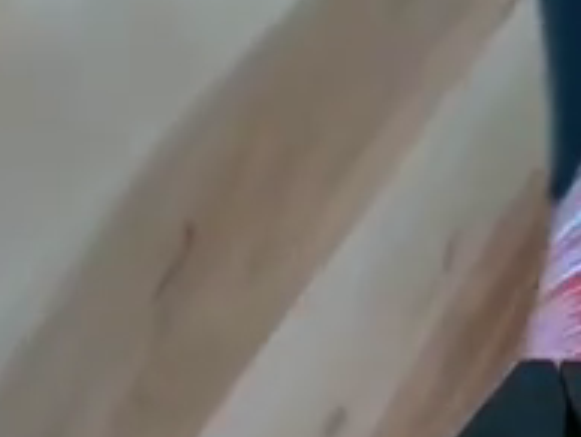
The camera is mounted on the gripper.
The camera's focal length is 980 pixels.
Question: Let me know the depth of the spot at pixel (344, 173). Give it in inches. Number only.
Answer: 8.1

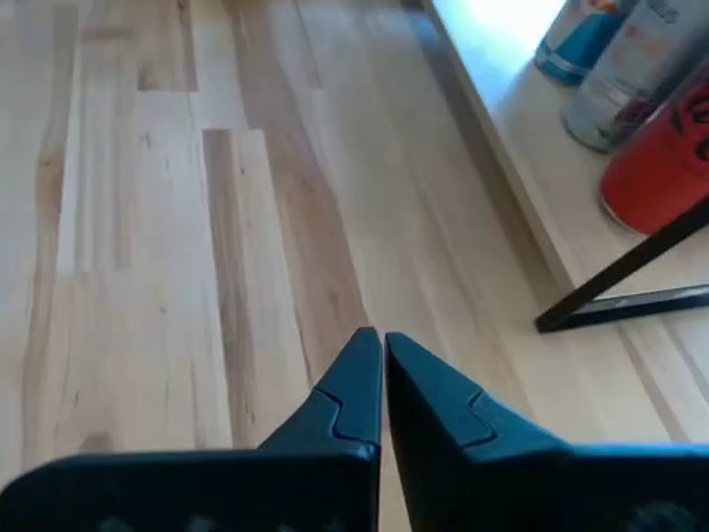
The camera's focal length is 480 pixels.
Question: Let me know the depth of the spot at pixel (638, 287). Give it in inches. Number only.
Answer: 11.9

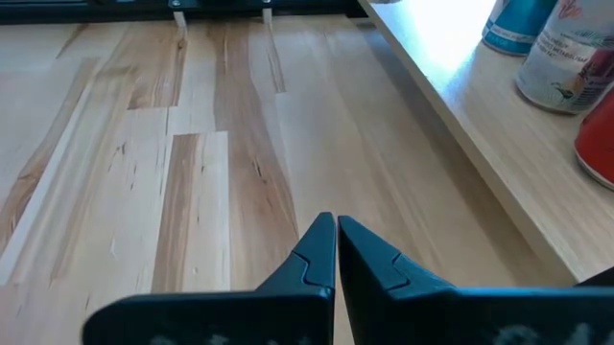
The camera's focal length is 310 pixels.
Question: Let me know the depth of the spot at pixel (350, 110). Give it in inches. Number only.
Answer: 11.3

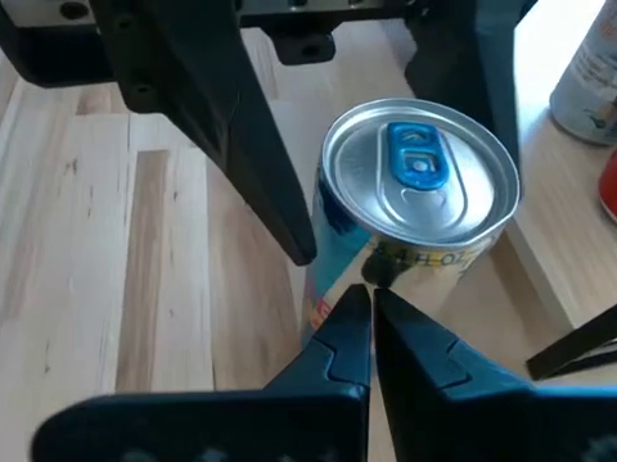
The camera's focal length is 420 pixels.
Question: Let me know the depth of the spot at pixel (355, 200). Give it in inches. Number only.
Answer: 3.9

